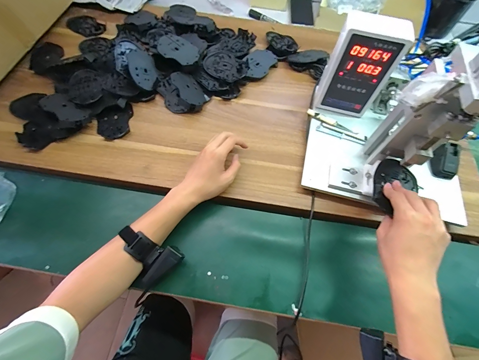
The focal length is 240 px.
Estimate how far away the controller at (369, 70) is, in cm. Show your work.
Endpoints: (385, 15), (343, 114)
Real size ≈ 21.4 cm
Size in the image = sqrt((385 - 343)^2 + (114 - 15)^2) = 108 px
Depth = focal length * real size / size in the image = 240 * 21.4 / 108 = 47.6 cm
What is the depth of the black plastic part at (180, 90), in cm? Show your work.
Endpoints: (170, 74), (198, 111)
Real size ≈ 10.8 cm
Size in the image = sqrt((198 - 170)^2 + (111 - 74)^2) = 46 px
Depth = focal length * real size / size in the image = 240 * 10.8 / 46 = 56.3 cm
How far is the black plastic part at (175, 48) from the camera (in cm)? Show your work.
Endpoints: (158, 40), (198, 58)
Real size ≈ 10.8 cm
Size in the image = sqrt((198 - 158)^2 + (58 - 40)^2) = 44 px
Depth = focal length * real size / size in the image = 240 * 10.8 / 44 = 58.9 cm
